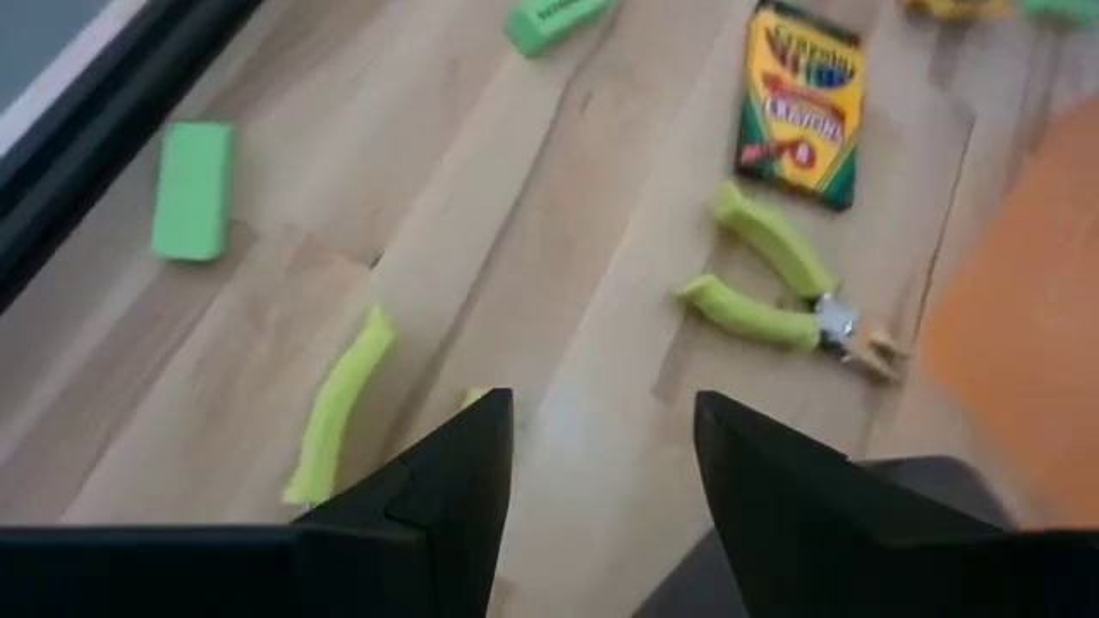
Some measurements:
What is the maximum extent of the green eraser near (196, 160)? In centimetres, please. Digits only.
5.3
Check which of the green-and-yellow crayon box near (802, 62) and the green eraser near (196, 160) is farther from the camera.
green-and-yellow crayon box
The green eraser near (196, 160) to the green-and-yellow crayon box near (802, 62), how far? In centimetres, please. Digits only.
29.5
